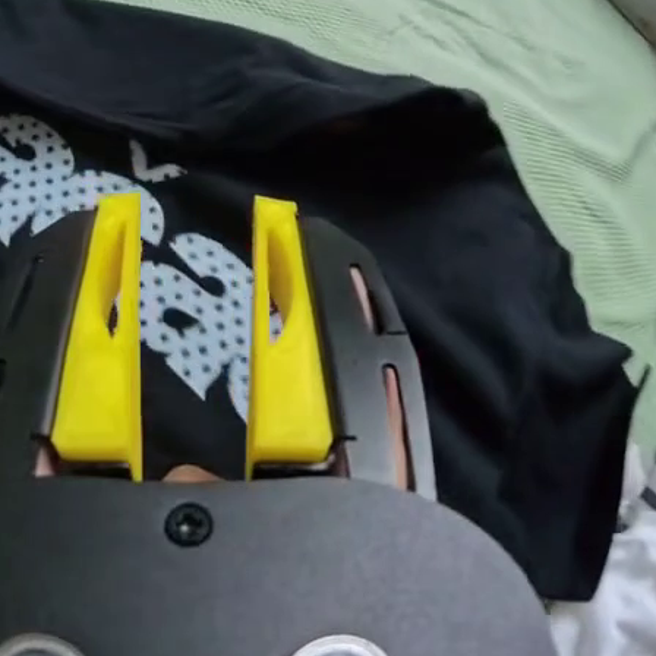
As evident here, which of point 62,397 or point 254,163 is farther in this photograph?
point 254,163

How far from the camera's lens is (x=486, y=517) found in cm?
23.8

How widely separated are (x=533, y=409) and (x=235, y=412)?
186 mm

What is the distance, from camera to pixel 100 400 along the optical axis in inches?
2.52

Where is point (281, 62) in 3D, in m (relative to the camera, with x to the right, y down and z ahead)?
(-0.021, -0.165, 0.220)

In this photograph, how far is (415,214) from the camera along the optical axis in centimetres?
26.2

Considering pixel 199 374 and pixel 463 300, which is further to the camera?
pixel 463 300

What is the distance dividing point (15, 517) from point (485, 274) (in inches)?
11.01

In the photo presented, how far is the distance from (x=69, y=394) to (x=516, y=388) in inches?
10.20

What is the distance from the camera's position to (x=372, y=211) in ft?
0.822

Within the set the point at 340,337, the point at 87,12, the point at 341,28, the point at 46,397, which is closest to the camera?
the point at 46,397

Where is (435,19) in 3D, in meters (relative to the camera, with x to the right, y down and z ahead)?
(0.133, -0.297, 0.341)

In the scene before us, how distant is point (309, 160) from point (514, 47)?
0.363 m

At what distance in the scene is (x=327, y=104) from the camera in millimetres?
209

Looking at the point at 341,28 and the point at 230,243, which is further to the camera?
the point at 341,28

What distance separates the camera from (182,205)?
0.204 m

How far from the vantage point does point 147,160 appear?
19.7cm

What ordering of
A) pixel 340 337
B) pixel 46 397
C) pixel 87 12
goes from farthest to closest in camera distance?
pixel 87 12
pixel 340 337
pixel 46 397

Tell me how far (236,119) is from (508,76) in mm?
329

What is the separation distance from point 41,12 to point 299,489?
0.292m

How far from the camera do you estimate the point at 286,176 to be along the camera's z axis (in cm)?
22.7

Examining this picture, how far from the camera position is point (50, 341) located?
0.066 m

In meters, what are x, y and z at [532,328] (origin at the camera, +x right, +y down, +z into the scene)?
(0.141, 0.007, 0.276)
